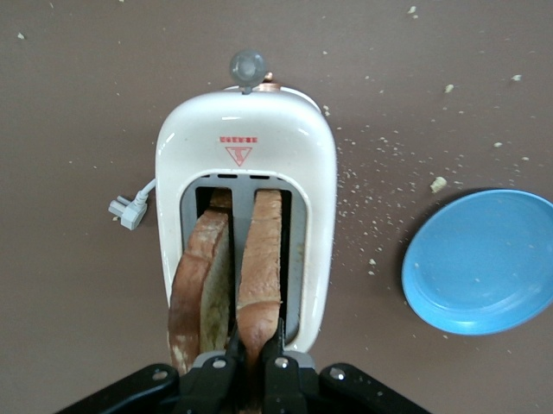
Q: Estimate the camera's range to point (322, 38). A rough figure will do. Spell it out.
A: Thirty-four centimetres.
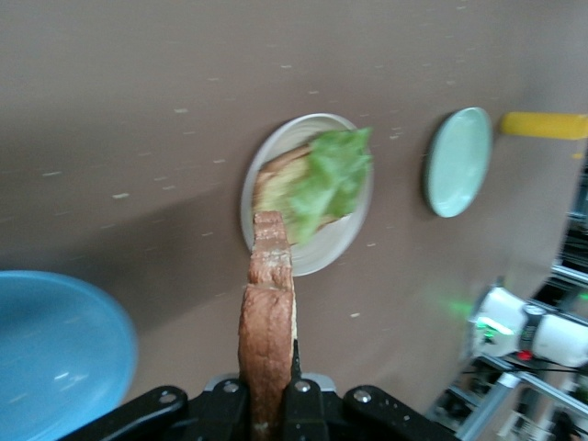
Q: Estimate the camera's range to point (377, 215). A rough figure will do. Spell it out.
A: Fifty-seven centimetres.
